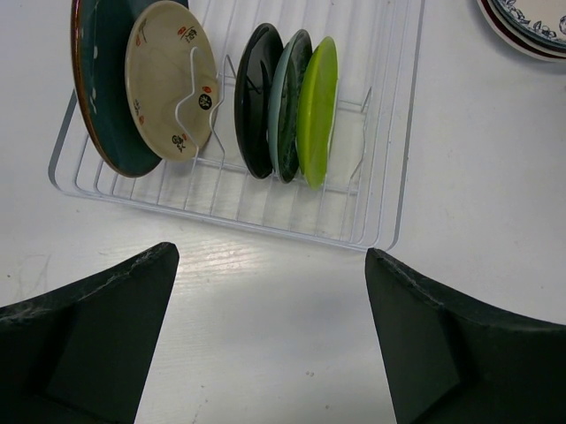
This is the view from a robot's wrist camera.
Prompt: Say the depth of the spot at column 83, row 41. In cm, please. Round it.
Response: 23 centimeters.

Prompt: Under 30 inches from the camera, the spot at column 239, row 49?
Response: Yes.

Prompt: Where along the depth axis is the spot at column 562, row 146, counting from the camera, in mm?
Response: 469 millimeters.

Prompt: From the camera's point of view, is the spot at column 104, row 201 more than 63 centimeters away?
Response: No.

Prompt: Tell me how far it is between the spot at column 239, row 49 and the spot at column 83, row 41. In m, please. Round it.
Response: 0.25 meters.

